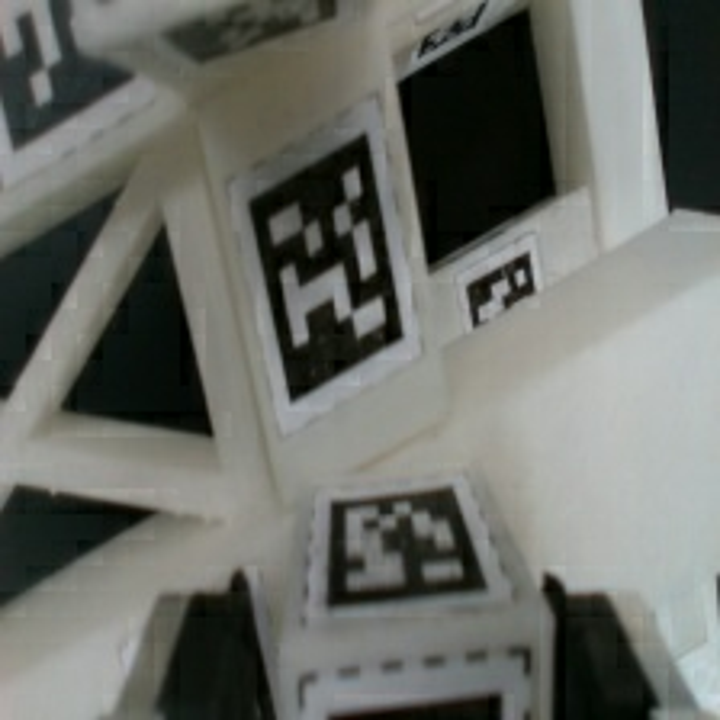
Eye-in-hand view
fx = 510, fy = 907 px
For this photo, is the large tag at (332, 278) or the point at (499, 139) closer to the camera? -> The large tag at (332, 278), it seems.
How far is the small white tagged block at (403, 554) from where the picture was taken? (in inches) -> Depth: 3 in.
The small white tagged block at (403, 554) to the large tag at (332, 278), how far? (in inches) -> I'd say 1 in.
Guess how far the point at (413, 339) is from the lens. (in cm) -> Estimated at 9 cm.
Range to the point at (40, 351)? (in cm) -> Depth: 9 cm.
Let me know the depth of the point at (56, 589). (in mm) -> The point at (56, 589) sits about 110 mm away.
